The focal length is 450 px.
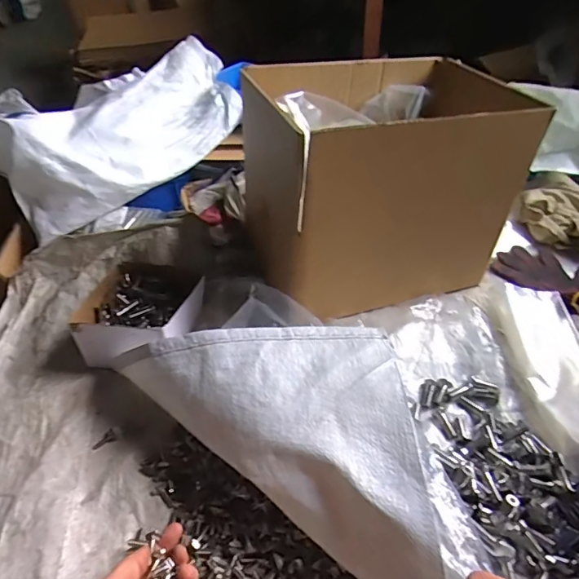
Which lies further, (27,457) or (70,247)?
(70,247)

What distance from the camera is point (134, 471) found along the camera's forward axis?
0.505 meters

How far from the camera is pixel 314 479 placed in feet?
1.341

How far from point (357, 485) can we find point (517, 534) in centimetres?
18.3

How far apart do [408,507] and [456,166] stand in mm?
440

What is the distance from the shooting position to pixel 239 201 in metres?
0.756

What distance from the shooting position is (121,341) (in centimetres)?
57.6

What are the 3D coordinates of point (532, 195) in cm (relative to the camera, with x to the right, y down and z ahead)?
(44.7, -17.3, 83.2)

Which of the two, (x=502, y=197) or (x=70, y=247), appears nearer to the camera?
(x=502, y=197)

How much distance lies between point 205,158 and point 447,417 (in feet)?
2.068

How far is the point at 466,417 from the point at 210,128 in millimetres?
688

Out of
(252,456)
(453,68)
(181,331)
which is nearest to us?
(252,456)

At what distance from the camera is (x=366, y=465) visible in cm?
40.4

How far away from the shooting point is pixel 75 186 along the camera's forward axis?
767 millimetres

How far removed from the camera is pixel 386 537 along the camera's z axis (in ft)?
1.255

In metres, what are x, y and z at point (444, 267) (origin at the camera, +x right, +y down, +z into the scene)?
(0.246, -0.034, 0.721)

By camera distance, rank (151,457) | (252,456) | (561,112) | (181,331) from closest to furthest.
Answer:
(252,456) → (151,457) → (181,331) → (561,112)

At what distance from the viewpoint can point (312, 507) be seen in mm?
409

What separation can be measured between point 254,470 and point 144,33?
2.240 metres

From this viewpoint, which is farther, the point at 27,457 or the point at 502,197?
the point at 502,197

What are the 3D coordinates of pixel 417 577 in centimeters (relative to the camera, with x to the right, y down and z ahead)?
(10.5, 23.7, 37.2)

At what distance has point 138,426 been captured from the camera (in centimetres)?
55.3

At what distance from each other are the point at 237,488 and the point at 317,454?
12.7 centimetres
